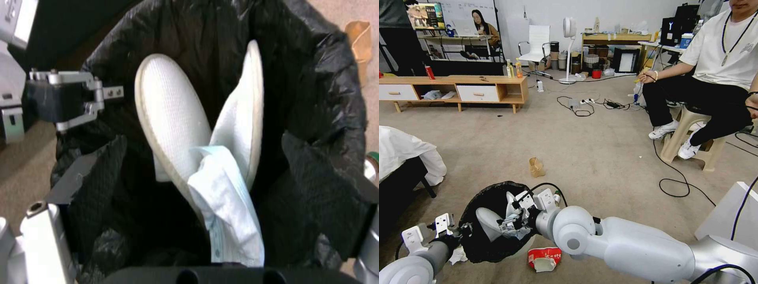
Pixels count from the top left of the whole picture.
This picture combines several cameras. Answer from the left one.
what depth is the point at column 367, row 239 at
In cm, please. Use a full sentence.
The range from the camera to the point at column 367, row 239 is 7.1 cm.

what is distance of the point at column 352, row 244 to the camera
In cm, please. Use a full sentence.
The camera sees the point at column 352, row 244 at a depth of 7.4 cm.

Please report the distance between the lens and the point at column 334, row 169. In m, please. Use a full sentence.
Along the camera's viewing axis, the point at column 334, row 169 is 0.083 m out.

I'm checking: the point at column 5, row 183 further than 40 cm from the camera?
Yes.

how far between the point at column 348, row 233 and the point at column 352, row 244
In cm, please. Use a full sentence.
Taking depth into account, the point at column 348, row 233 and the point at column 352, row 244 are 0.3 cm apart.

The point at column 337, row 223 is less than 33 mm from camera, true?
No.

